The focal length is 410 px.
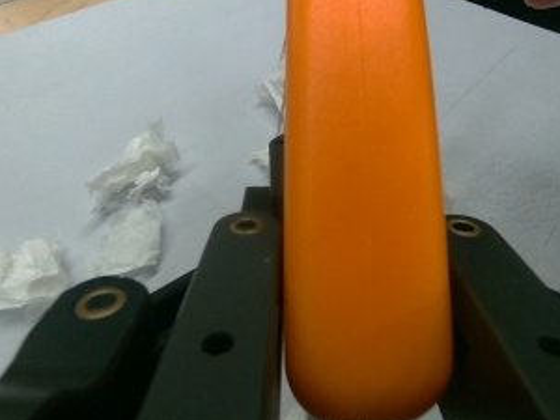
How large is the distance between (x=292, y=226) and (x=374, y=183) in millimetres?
16

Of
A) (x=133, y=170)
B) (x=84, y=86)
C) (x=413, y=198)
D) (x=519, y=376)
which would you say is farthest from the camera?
(x=84, y=86)

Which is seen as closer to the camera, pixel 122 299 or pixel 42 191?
pixel 122 299

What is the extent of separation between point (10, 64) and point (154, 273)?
0.22m

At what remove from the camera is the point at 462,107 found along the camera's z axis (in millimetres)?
280

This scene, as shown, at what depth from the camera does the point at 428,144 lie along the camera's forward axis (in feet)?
0.24

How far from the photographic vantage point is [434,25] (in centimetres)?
36.3

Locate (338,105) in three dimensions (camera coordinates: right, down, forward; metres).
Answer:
(0.011, -0.019, 0.073)

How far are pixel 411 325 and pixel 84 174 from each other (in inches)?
8.32

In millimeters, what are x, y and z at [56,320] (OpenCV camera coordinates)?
(-33, 17, 62)

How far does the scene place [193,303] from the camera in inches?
2.51

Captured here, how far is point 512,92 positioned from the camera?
295 mm

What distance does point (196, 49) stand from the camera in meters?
0.32

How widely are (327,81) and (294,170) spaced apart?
1.8cm

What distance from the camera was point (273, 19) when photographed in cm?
35.2

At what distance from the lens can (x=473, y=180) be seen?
0.767ft

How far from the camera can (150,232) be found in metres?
0.20

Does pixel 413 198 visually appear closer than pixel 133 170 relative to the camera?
Yes

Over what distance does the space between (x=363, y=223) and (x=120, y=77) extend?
0.889ft

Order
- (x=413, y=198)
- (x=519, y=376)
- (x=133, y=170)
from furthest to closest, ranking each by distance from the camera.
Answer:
(x=133, y=170) > (x=413, y=198) > (x=519, y=376)

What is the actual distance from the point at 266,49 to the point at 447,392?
0.978ft

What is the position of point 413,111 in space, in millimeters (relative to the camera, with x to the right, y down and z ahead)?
(25, -18, 73)

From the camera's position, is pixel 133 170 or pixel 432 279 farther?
pixel 133 170
